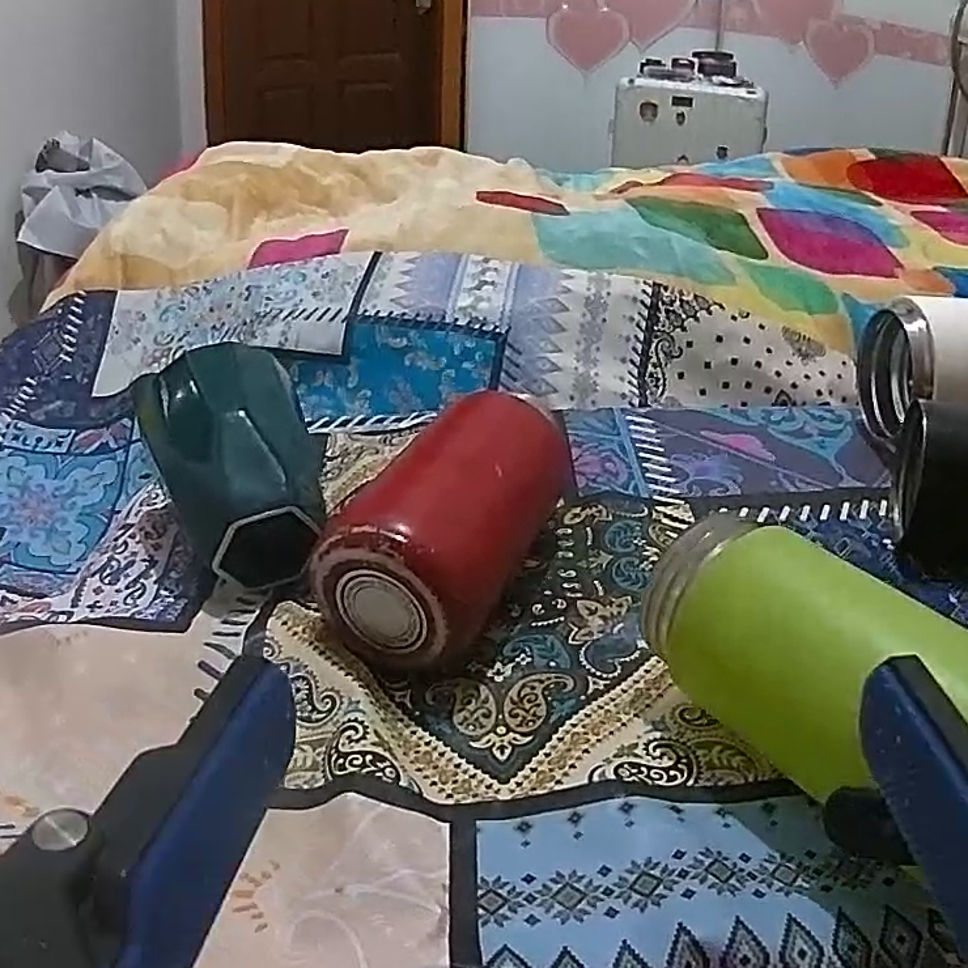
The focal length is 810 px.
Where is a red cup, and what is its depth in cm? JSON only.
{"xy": [415, 565], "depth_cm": 23.3}
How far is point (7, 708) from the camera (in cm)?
22.3
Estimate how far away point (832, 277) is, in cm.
79.4
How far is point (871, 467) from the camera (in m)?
0.396
